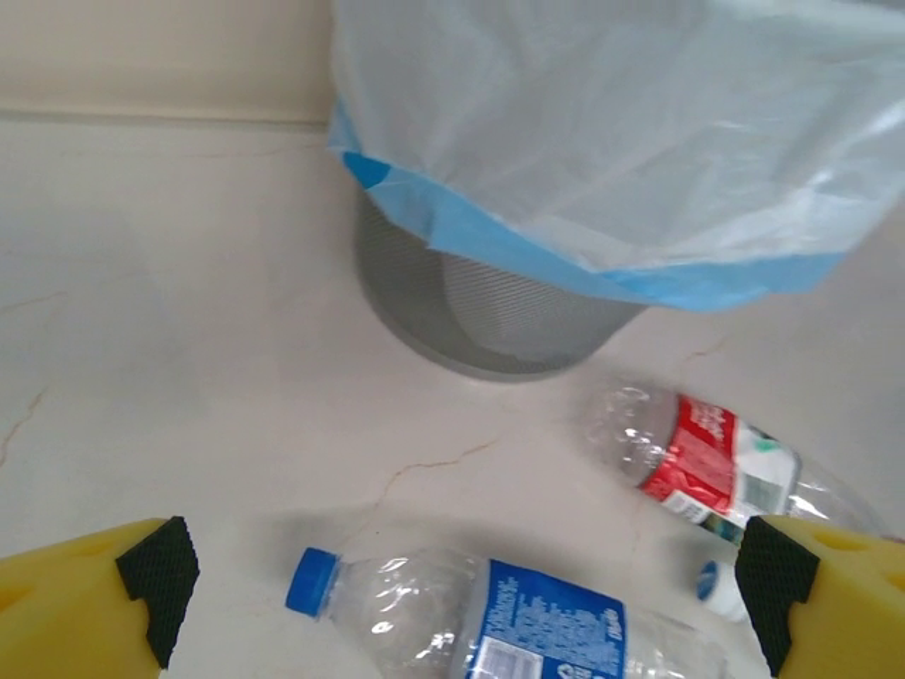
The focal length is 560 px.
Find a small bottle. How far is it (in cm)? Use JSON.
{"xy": [431, 614], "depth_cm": 27.6}
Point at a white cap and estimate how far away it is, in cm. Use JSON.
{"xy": [717, 587], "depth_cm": 31.7}
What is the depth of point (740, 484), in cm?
34.3
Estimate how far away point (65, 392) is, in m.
0.32
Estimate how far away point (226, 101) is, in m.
0.45
